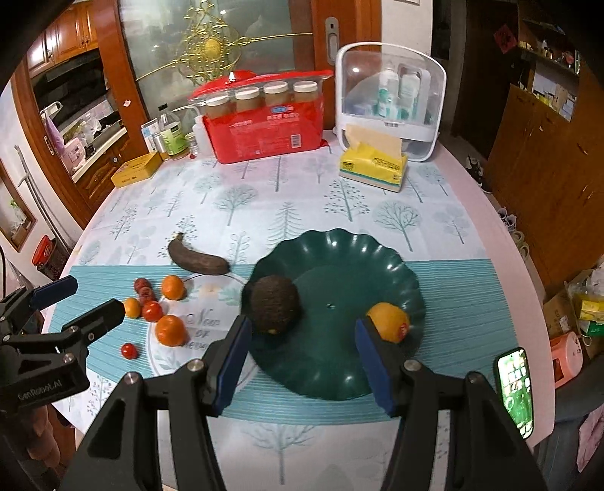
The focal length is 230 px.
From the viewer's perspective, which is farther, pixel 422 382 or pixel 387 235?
pixel 387 235

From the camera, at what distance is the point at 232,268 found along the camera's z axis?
0.351 m

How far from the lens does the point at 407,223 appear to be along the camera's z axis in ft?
1.254

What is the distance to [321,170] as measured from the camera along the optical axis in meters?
0.490

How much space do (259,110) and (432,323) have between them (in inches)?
20.61

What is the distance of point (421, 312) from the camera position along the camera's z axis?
259 mm

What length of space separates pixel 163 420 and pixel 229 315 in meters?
0.187

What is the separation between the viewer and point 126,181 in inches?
22.38

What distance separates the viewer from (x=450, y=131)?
231.0cm

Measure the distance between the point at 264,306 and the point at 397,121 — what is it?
0.470 m

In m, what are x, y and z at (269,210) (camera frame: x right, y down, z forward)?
(-0.062, -0.092, 0.423)

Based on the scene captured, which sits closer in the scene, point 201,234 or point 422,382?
point 422,382

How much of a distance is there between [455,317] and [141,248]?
580mm

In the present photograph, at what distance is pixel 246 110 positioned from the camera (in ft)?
1.393

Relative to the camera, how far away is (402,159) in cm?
42.3

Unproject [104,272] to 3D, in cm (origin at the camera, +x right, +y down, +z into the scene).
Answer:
(-43.2, 2.8, 36.5)

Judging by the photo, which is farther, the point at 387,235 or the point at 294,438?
the point at 387,235
